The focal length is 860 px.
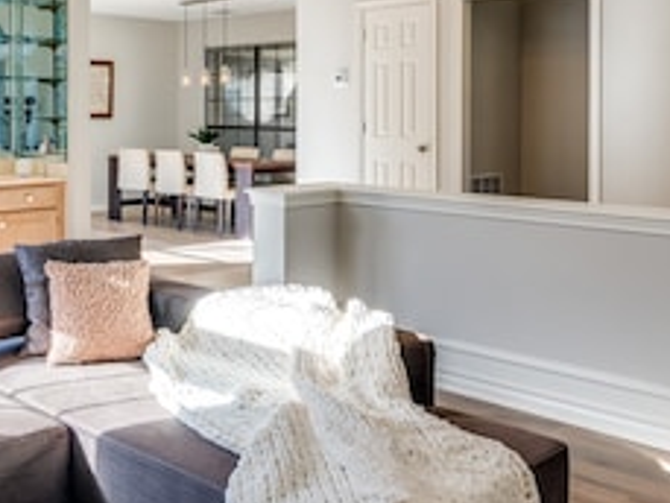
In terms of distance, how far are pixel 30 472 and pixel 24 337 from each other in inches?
34.4

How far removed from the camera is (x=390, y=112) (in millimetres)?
6773

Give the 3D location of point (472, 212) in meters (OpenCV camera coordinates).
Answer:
(0.62, -0.21, 4.27)

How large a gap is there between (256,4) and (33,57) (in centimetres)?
516

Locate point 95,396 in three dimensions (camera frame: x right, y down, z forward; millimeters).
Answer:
(-815, 481, 2908)

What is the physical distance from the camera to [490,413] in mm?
4134

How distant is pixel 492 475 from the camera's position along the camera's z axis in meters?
2.50

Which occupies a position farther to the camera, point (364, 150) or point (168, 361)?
point (364, 150)

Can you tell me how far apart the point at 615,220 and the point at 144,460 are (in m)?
2.27

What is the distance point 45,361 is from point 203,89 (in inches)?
342

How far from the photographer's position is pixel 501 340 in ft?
14.0

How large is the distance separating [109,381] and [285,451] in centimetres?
96

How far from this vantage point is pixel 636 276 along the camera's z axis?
385 centimetres

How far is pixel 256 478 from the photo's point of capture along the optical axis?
2.29m

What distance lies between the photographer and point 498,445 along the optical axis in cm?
263

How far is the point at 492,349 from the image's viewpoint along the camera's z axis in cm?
430

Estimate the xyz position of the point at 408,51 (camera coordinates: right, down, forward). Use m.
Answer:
(0.53, -1.53, 6.59)

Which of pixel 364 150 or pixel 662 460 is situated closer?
pixel 662 460

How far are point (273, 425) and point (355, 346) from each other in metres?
0.60

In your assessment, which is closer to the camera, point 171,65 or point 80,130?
point 80,130

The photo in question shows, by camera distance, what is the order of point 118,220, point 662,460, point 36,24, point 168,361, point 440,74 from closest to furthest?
point 168,361 → point 662,460 → point 36,24 → point 440,74 → point 118,220

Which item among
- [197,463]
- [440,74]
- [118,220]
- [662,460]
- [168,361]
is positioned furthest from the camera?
[118,220]

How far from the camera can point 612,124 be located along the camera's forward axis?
5912mm
